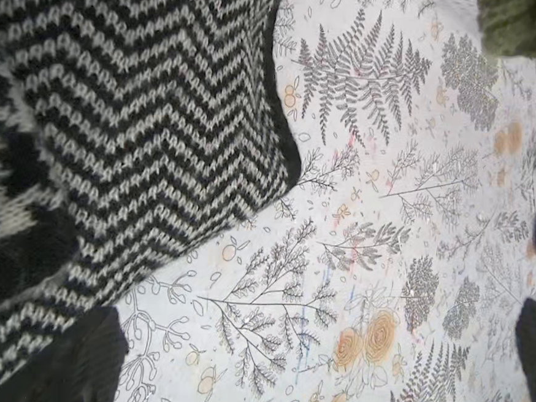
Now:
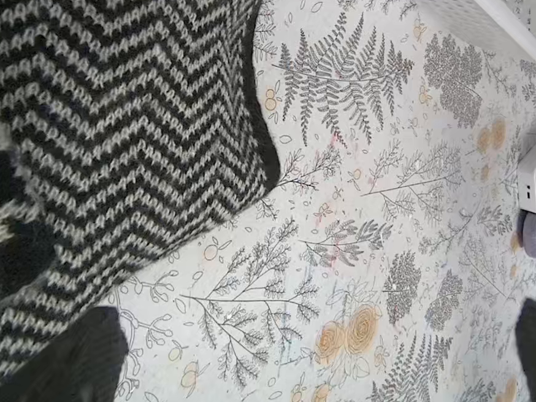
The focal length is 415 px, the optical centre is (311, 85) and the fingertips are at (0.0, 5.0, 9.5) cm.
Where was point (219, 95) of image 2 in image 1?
[242, 86]
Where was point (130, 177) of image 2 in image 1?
[154, 167]
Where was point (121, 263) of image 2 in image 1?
[143, 259]
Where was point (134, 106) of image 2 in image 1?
[158, 93]
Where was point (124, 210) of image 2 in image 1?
[147, 202]
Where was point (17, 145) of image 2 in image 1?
[41, 128]
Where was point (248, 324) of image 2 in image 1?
[266, 328]
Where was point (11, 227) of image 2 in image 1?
[35, 213]
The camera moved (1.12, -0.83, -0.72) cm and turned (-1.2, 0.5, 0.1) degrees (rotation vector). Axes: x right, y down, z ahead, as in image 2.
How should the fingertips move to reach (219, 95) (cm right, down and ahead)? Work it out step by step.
Same point in image 1: (242, 86)
Lens distortion: small
Without the rotation = (242, 86) rotated by (1.2, -0.5, -0.1) degrees = (238, 77)
Shift in x = 238 − 219 = 19 px
Pixels from centre = 238 − 311 = -73 px
Depth = (focal length × move right − pixels from centre × move ahead) / shift = (415 × 1.12 − (-73) × (-0.72)) / 19 = (464.8 − 52.56) / 19 = 412.24 / 19 = 21.7 cm
Right of the camera = (x − centre x) × depth / focal length = (219 − 311) × 21.7 / 415 = -4.8 cm
Down from the camera = (y − centre y) × depth / focal length = (95 − 85) × 21.7 / 415 = 0.5 cm
Offset = (right, down, depth) − fingertips = (-4.8, 0.5, 21.7) − (0.0, 5.0, 9.5) = (-4.8, -4.5, 12.2) cm
Between the fingers? no
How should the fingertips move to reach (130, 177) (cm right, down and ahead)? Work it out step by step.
Same point in image 1: (154, 167)
Lens distortion: small
Without the rotation = (154, 167) rotated by (1.2, -0.5, -0.1) degrees = (151, 159)
Shift in x = 151 − 130 = 21 px
Pixels from centre = 151 − 311 = -160 px
Depth = (focal length × move right − pixels from centre × move ahead) / shift = (415 × 1.12 − (-160) × (-0.72)) / 21 = (464.8 − 115.2) / 21 = 349.6 / 21 = 16.6 cm
Right of the camera ≈ -7.3 cm
Down from the camera ≈ 3.5 cm
Offset = (right, down, depth) − fingertips = (-7.3, 3.5, 16.6) − (0.0, 5.0, 9.5) = (-7.3, -1.5, 7.1) cm
Between the fingers? no
